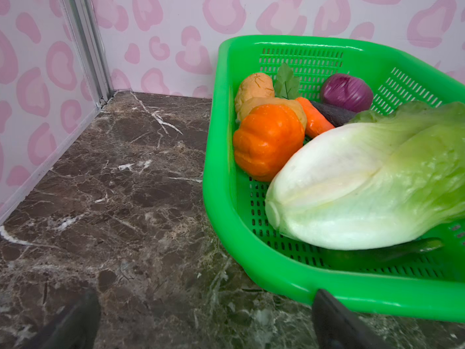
to point at the carrot @ column 318, row 124 how must the gripper move in left right and up down
Tell me briefly. Adjust 154 millimeters to the right and 13 millimeters up.
Give the fingertip-relative position of the food @ column 268, row 138, gripper frame. Tell me briefly. Head 67 millimeters to the right, 19 millimeters up and 151 millimeters forward.
Checking: how far is the carrot @ column 318, row 124 from my camera right now? Tell me briefly. Roughly 288 millimeters from the viewpoint.
Am I to the right of the cabbage @ column 421, row 167, meaning I should slide left? Yes or no? No.
Along the approach vector, what's the offset from the TCP to the cabbage @ column 421, row 167? Tell me briefly. 66 millimeters in the pointing direction.
My fingers vs the green basket @ column 459, row 292: how far apart, left to right? Tell me briefly. Looks like 122 millimeters to the right.
Say the depth of the green basket @ column 459, row 292. Tell me briefly. 105 millimeters, roughly.
